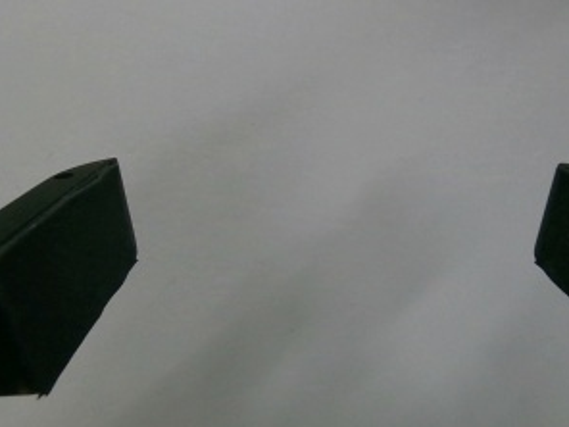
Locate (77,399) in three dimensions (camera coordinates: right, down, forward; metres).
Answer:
(-0.070, 0.063, 0.145)

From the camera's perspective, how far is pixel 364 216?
0.559 feet

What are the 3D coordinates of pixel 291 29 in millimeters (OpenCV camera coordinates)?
(4, -94, 214)

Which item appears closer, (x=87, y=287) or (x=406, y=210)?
(x=87, y=287)

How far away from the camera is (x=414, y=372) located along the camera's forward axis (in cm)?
14.5

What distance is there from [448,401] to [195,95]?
0.166 meters

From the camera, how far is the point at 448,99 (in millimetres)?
194

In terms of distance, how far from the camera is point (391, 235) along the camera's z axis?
16.7cm

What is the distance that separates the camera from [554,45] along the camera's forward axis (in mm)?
206

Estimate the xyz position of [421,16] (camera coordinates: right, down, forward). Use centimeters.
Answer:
(7.3, -10.5, 21.6)

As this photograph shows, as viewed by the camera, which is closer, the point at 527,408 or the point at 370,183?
the point at 527,408

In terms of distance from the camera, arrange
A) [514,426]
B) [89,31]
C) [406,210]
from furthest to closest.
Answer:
[89,31]
[406,210]
[514,426]

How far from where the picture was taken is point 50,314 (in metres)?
0.068

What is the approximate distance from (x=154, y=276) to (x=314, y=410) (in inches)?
3.02

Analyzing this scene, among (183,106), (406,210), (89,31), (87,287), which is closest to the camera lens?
(87,287)

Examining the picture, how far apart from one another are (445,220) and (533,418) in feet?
0.254

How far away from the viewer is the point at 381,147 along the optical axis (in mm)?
184

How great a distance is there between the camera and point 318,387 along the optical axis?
0.474ft

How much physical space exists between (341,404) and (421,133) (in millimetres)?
120

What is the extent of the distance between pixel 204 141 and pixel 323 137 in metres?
0.053

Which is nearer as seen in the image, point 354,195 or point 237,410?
point 237,410

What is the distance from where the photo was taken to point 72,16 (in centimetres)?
22.1

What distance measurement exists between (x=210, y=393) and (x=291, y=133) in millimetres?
111
